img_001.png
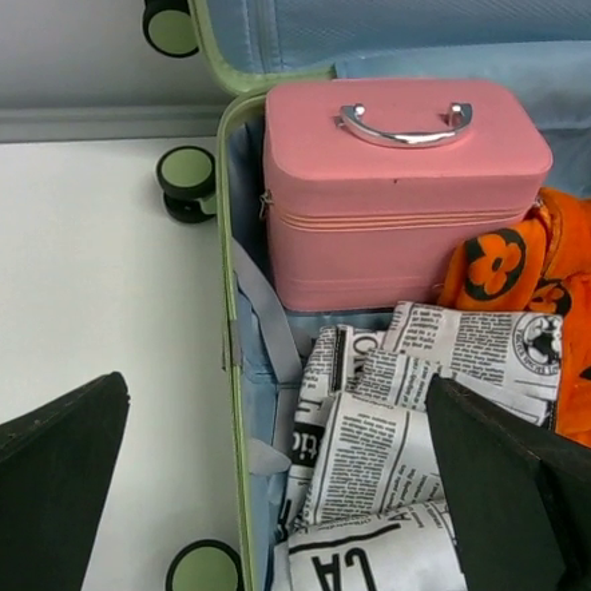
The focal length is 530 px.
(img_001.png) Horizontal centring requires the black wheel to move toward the right.
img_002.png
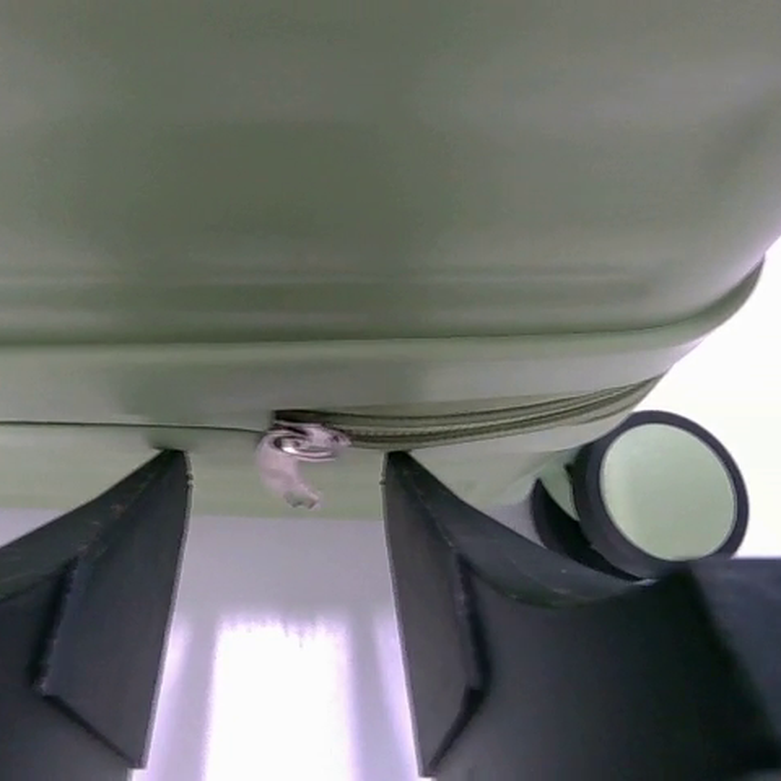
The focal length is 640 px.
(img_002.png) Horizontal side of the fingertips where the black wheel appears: right
